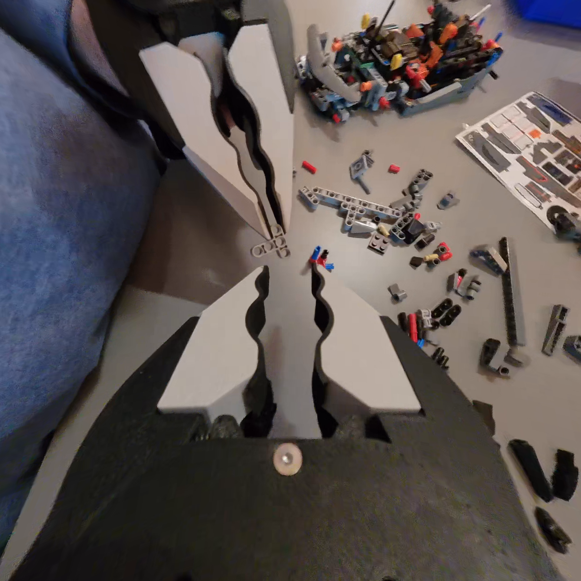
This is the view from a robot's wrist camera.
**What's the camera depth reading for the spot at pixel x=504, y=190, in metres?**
Somewhere near 0.258 meters.

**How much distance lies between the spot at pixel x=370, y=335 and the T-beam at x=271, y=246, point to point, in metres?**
Around 0.091 meters, point to point.

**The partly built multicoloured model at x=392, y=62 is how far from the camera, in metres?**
Its depth is about 0.243 meters.

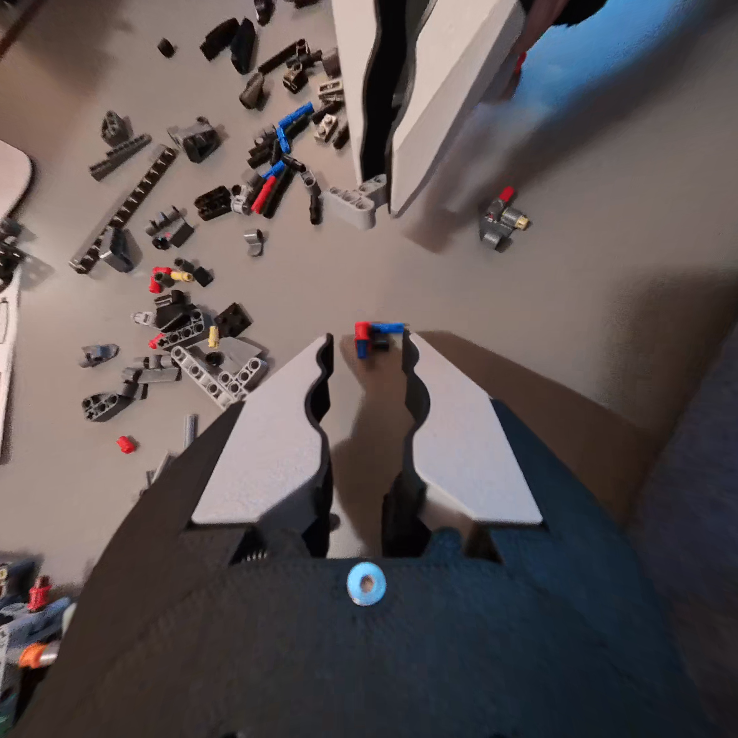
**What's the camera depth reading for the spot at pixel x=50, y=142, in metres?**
Somewhere near 0.243 meters.

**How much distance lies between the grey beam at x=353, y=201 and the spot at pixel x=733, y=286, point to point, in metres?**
Around 0.161 meters, point to point.

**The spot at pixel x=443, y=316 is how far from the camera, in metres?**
Its depth is about 0.153 meters.

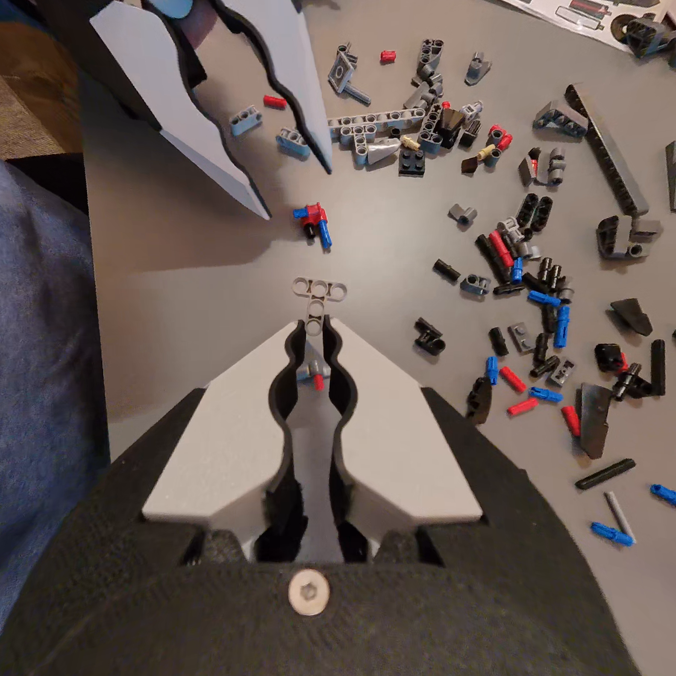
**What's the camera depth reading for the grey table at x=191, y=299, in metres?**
Somewhere near 0.198 meters.

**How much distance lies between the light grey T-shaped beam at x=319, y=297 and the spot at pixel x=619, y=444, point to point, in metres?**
Around 0.177 meters, point to point.

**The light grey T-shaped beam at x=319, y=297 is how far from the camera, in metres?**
Its depth is about 0.142 meters.

